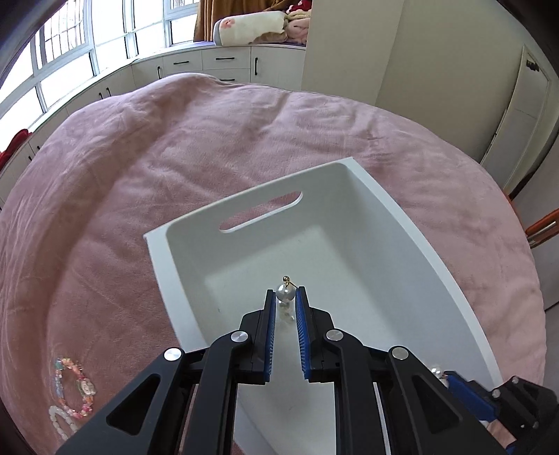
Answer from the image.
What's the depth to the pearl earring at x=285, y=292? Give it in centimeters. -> 12.0 cm
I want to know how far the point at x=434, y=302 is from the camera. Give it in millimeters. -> 137 mm
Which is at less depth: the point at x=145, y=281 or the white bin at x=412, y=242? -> the white bin at x=412, y=242
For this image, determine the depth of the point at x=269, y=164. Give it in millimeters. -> 299 mm
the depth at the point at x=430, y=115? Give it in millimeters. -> 794 mm
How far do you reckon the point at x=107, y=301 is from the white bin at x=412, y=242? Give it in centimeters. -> 28.9 cm
